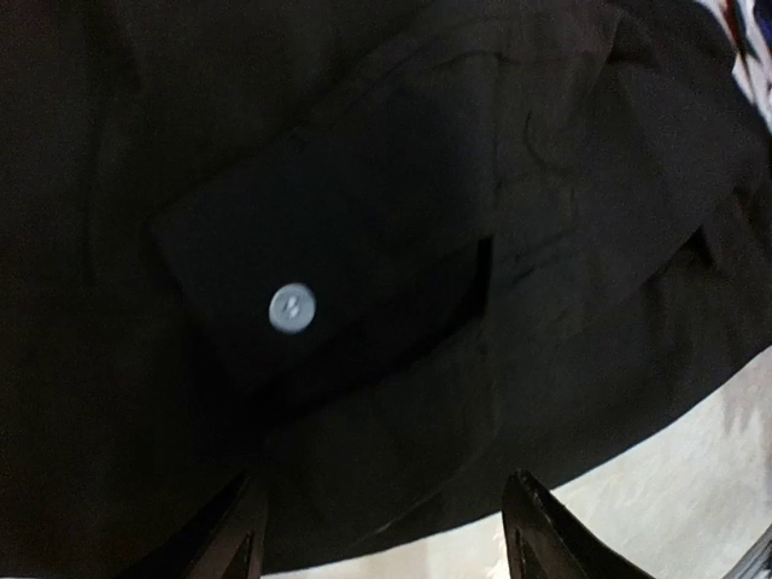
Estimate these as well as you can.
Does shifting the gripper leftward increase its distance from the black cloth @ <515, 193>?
Yes
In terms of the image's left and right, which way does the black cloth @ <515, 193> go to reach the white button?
Left
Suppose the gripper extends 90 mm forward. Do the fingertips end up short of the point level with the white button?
No
